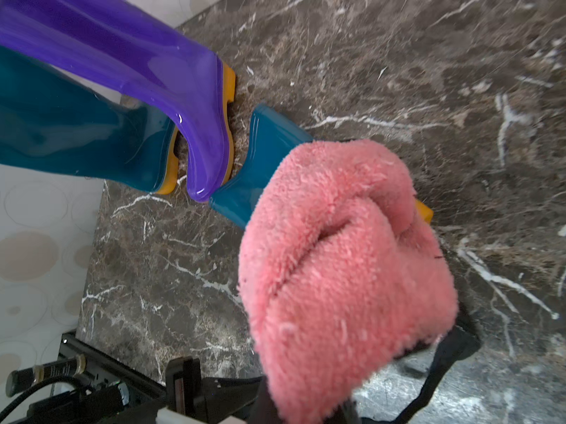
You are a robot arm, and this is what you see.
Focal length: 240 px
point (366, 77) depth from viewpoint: 0.304 metres
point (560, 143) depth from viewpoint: 0.194 metres
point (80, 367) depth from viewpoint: 0.539 metres
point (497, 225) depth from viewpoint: 0.209 metres
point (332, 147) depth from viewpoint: 0.092 metres
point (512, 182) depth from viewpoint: 0.208 metres
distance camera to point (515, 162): 0.208 metres
